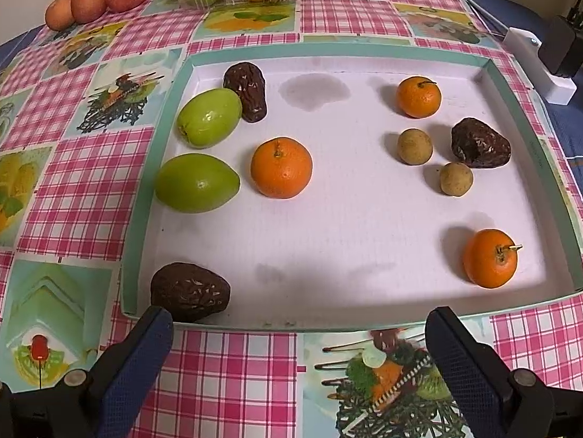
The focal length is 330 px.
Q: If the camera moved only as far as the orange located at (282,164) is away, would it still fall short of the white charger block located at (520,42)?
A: Yes
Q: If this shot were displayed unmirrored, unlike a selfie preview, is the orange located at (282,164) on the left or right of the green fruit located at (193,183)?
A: Right
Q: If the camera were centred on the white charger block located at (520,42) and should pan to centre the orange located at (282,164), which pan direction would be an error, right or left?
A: Right
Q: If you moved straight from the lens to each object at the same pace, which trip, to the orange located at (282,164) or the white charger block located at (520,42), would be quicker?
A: The orange
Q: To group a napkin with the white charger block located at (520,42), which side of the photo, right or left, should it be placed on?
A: Right
